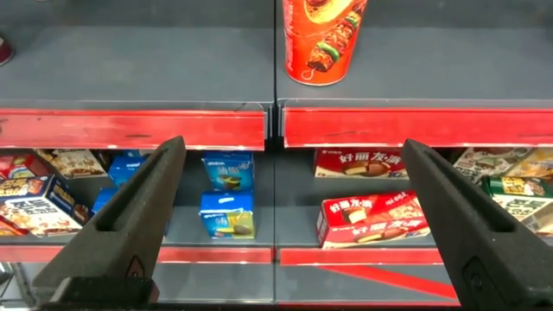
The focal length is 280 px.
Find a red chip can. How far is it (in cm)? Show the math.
Position in the image: (324, 39)
Edge pixels: (286, 43), (355, 43)
Span in pixels = 355 - 286 = 69 px
Physical span ≈ 6.7 cm
Distance = focal length * physical span / span in pixels = 280 * 6.7 / 69 = 27.2 cm
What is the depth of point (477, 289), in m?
0.077
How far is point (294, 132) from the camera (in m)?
0.293
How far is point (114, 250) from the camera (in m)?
0.071
